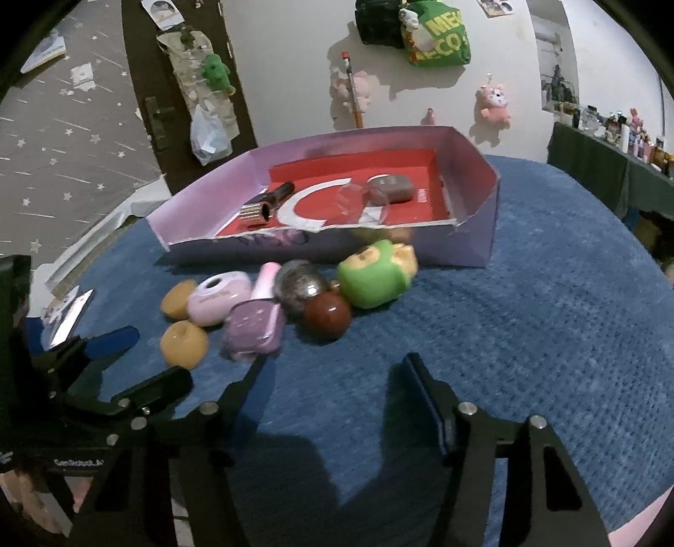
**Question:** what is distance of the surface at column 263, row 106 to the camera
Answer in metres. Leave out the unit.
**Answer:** 1.23

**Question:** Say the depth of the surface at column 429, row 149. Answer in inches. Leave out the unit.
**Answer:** 12

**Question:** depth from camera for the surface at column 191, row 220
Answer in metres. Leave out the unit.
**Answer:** 0.28

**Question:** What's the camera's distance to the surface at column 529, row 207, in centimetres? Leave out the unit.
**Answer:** 22

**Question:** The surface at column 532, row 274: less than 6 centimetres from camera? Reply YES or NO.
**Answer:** NO.

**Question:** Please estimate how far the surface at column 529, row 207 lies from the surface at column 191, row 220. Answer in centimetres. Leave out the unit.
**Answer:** 40

